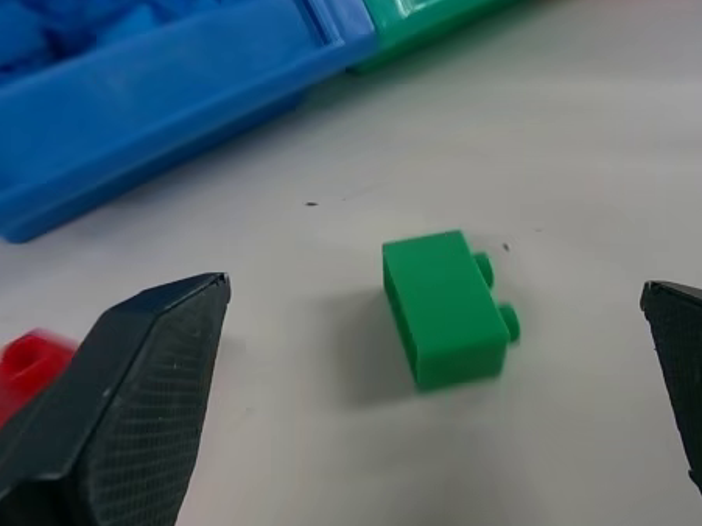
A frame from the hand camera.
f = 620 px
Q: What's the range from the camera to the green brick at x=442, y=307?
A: Approx. 4.9 inches.
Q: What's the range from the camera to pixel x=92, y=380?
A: Approx. 2.6 inches.
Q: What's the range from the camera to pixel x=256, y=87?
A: Approx. 6.2 inches.
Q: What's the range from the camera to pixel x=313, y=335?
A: Approx. 5.5 inches.
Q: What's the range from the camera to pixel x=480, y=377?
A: Approx. 5.0 inches.
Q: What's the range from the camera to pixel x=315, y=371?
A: Approx. 5.3 inches.
